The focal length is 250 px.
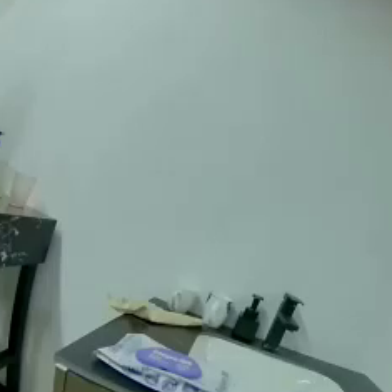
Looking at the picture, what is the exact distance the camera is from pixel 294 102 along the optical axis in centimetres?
83.5

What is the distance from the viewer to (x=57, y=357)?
0.33m

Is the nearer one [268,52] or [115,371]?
[115,371]

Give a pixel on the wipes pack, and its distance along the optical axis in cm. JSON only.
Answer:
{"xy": [161, 362], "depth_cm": 35.0}

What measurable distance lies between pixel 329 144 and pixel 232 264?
0.51 m

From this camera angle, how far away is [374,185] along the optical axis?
724 mm

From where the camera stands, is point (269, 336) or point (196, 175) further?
point (196, 175)

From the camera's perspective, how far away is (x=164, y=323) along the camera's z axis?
0.58 metres

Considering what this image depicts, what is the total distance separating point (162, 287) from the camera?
0.78 meters

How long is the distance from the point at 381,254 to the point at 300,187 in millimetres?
358

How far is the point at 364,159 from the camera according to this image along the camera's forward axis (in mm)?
750

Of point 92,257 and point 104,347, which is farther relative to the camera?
point 92,257

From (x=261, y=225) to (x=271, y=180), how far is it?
0.483 feet

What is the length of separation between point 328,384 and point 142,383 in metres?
0.55

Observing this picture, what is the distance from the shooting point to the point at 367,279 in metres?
0.66

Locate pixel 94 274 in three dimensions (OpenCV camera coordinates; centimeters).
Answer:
(-34.3, 23.6, 82.7)

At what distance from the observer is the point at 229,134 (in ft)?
2.77

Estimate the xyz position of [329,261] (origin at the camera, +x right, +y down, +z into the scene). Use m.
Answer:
(0.414, 0.191, 0.699)
